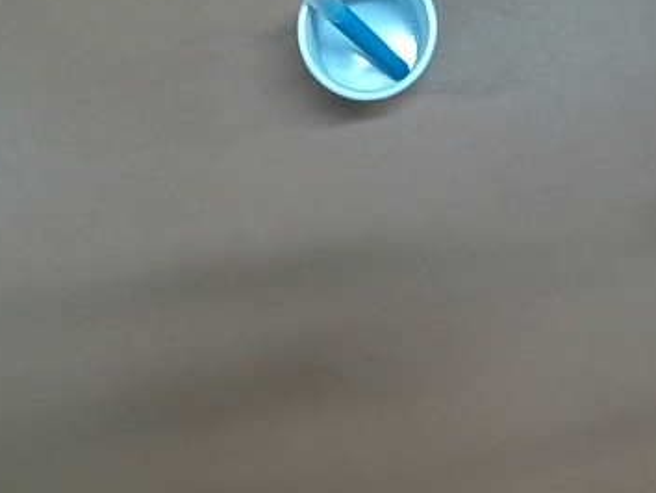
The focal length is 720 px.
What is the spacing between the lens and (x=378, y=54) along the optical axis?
0.507 metres

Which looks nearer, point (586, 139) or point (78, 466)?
point (586, 139)

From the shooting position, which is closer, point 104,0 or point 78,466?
point 104,0

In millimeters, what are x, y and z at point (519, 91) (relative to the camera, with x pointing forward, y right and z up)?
(549, 148, 119)

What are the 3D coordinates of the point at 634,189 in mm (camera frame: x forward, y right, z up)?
(551, 241, 44)

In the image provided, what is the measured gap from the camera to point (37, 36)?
582mm

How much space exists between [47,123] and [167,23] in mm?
129

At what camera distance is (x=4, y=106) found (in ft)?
1.949

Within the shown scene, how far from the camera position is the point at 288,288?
1.944ft

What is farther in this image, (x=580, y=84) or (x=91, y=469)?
(x=91, y=469)

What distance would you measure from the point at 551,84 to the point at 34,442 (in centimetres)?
53.1

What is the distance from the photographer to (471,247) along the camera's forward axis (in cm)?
57.1

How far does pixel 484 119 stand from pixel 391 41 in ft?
0.306

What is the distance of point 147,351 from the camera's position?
61.4 cm

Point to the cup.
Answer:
[323, 63]

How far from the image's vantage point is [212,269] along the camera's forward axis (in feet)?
1.959

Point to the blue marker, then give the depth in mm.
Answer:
(371,36), 492 mm

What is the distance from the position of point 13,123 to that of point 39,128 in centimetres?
2.2

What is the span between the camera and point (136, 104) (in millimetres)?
583
